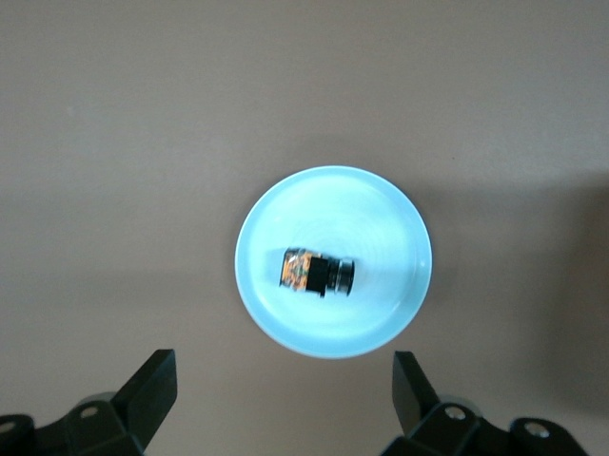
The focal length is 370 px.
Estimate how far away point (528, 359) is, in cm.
38.1
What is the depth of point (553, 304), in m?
0.372
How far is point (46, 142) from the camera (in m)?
0.355
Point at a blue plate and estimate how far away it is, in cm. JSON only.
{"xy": [335, 211], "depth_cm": 35.5}
